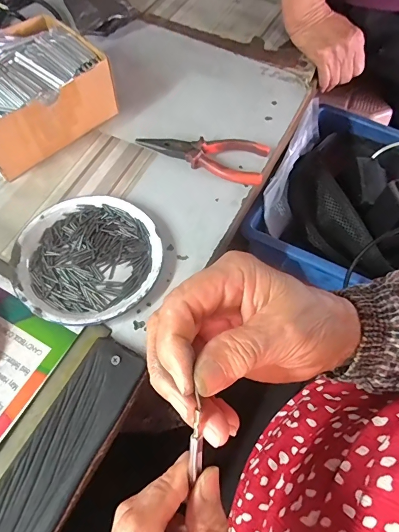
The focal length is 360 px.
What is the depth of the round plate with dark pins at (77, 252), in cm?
34.5
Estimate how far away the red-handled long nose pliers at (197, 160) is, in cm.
41.3
